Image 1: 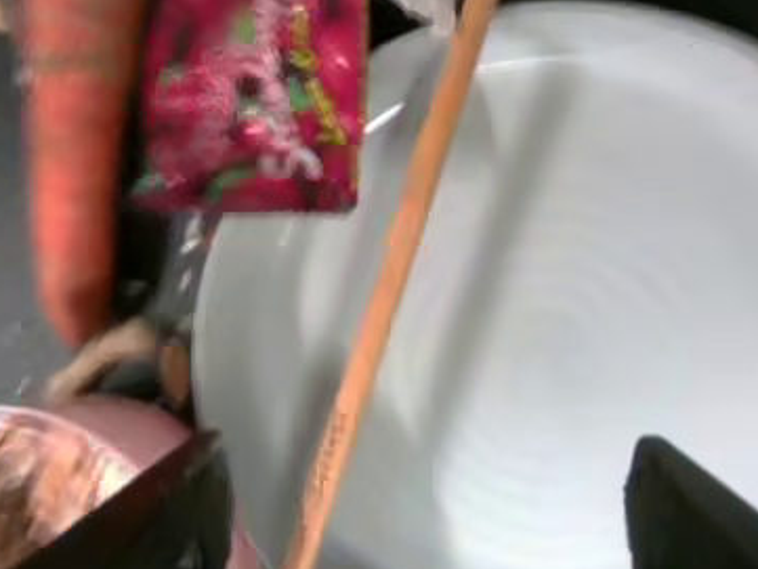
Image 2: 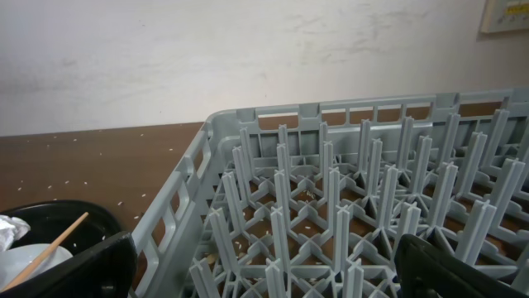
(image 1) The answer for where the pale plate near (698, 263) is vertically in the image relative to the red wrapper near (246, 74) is down.
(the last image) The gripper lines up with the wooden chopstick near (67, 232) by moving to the left.
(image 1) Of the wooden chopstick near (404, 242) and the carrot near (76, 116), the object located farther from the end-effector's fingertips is the carrot.
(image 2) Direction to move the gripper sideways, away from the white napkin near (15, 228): right.
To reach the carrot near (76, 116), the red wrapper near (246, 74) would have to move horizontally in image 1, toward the left.
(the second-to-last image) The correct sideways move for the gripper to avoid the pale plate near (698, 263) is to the left.
